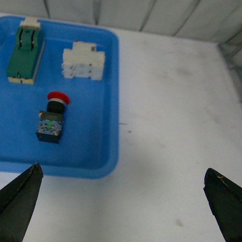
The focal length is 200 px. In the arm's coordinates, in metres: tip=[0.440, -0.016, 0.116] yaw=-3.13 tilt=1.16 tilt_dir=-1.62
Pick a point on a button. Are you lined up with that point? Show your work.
Button: at (52, 117)
Going straight down, the gripper lands at: (86, 229)
Error right in the image ≈ -0.061 m
Error up in the image ≈ 0.141 m
Image right, in the arm's axes = (cos(yaw), sin(yaw)) = (cos(-3.13), sin(-3.13)) = (-1.000, -0.012)
Image up, in the arm's axes = (-sin(yaw), cos(yaw)) = (0.012, -1.000)
Move = error right · image right + error up · image up = -0.061 · (-1.000, -0.012) + 0.141 · (0.012, -1.000) = (0.063, -0.140) m
Goal = tip + move = (0.440, -0.016) + (0.063, -0.140) = (0.503, -0.156) m
Distance to move = √(0.063² + (-0.140)²) = 0.154 m
Lined up (within 0.02 m)? 0.154 ≥ 0.02, so no
